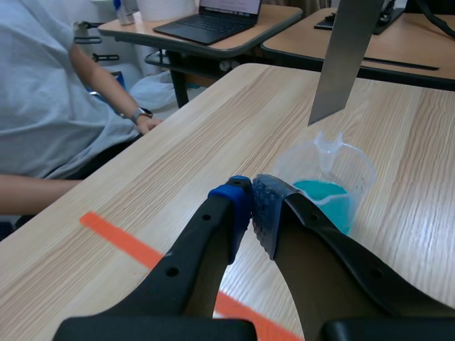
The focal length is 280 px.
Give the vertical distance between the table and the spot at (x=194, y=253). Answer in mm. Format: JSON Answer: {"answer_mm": 210}
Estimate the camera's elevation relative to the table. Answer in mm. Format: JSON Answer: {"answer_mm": 273}
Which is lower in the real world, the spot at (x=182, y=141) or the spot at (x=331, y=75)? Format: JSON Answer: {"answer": "spot at (x=182, y=141)"}
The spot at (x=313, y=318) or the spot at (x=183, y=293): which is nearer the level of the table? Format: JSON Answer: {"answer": "spot at (x=313, y=318)"}
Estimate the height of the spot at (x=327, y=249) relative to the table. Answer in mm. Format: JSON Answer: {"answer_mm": 208}
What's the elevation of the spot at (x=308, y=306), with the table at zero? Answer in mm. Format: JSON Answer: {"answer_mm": 184}
